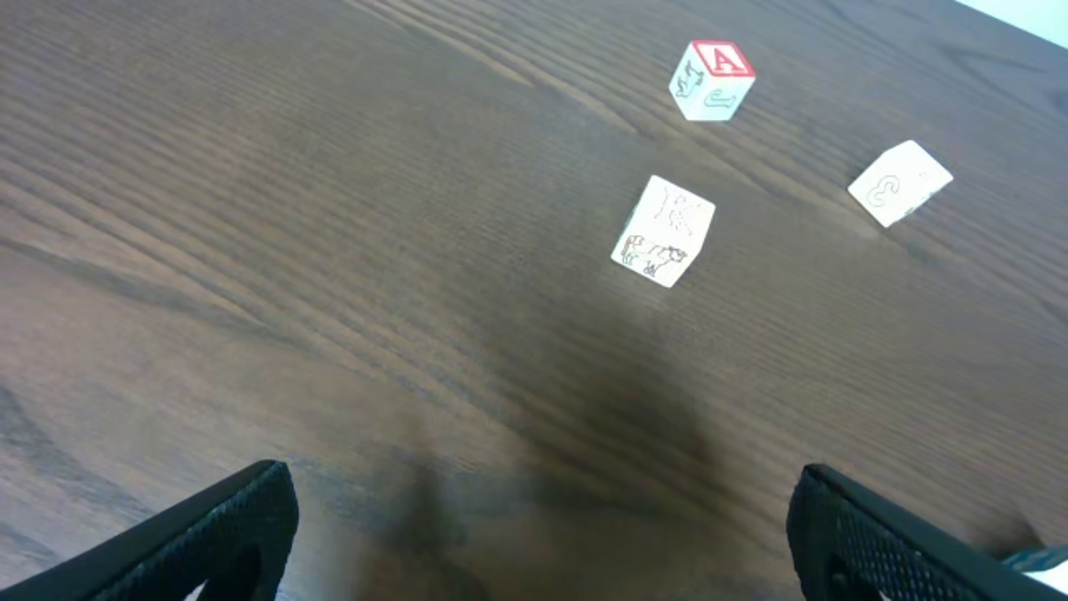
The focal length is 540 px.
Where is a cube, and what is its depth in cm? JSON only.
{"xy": [906, 176], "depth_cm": 27.9}
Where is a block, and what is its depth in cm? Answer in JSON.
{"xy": [664, 231], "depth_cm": 21.9}
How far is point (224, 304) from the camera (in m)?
0.19
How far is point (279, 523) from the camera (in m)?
0.09
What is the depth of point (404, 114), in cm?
25.9
